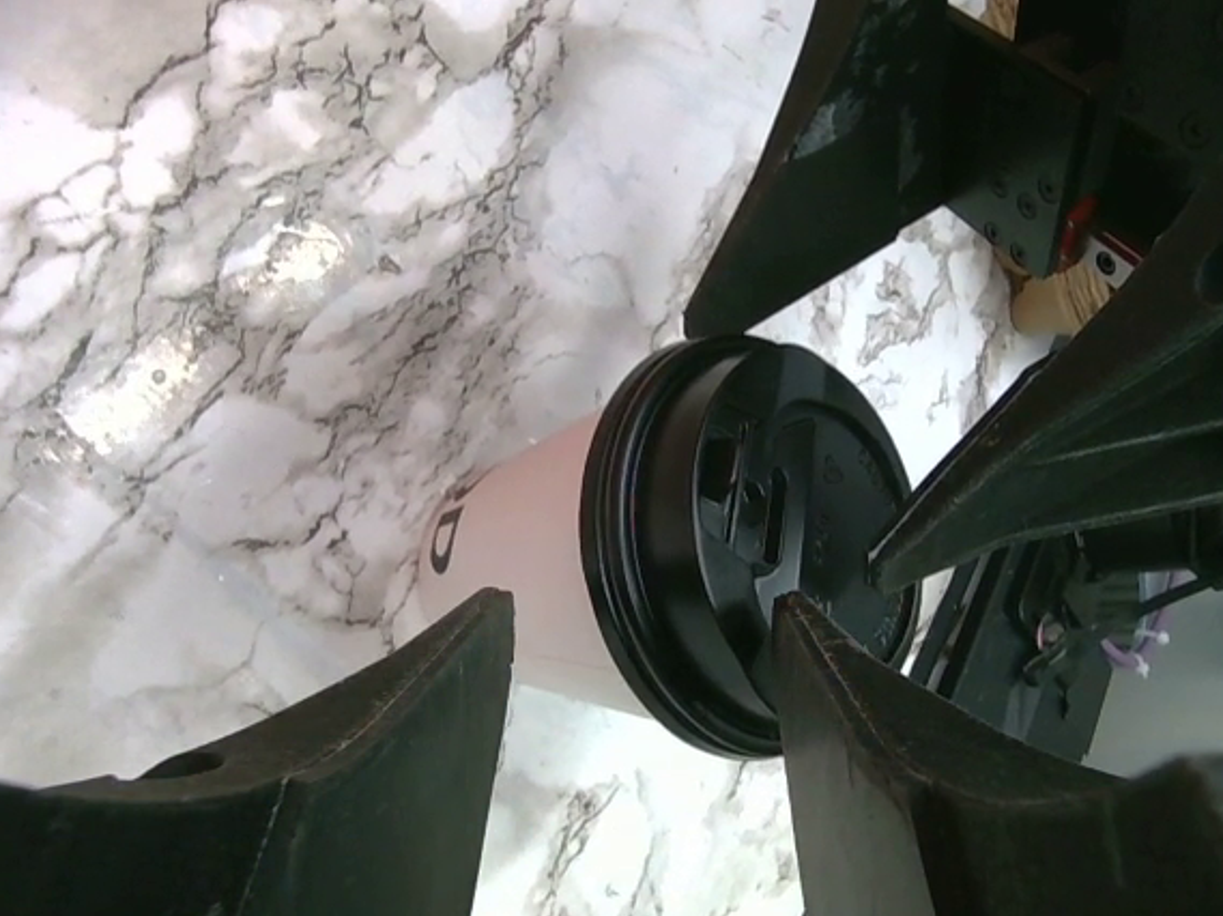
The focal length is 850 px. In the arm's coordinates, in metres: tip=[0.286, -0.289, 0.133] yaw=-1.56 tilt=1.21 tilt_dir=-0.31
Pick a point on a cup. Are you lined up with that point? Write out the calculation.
Cup: at (736, 482)
Where the gripper would land if it went straight down: (636, 611)
Offset right in the picture ≈ 0.017 m
Offset up in the picture ≈ 0.025 m
Picture right, in the arm's axes = (cos(yaw), sin(yaw)) = (cos(-1.56), sin(-1.56)) = (0.011, -1.000)
Picture up, in the arm's axes = (-sin(yaw), cos(yaw)) = (1.000, 0.011)
Move = offset right × picture right + offset up × picture up = 0.017 × (0.011, -1.000) + 0.025 × (1.000, 0.011) = (0.025, -0.017) m
Target = tip + move = (0.286, -0.289) + (0.025, -0.017) = (0.311, -0.306) m
Length of the move = √(0.025² + (-0.017)²) = 0.030 m
Lined up (within 0.02 m)? 0.030 ≥ 0.02, so no
